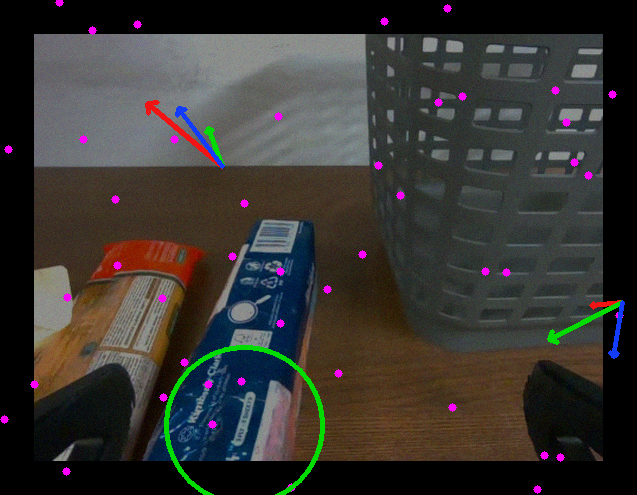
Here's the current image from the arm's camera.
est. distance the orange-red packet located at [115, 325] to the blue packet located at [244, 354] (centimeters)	12.7
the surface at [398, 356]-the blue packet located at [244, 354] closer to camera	blue packet located at [244, 354]
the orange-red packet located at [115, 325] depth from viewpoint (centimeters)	28.0
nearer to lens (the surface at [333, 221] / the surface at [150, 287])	surface at [150, 287]
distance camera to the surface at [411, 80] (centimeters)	20.1
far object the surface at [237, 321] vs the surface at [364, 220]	surface at [364, 220]
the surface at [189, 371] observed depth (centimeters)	20.6
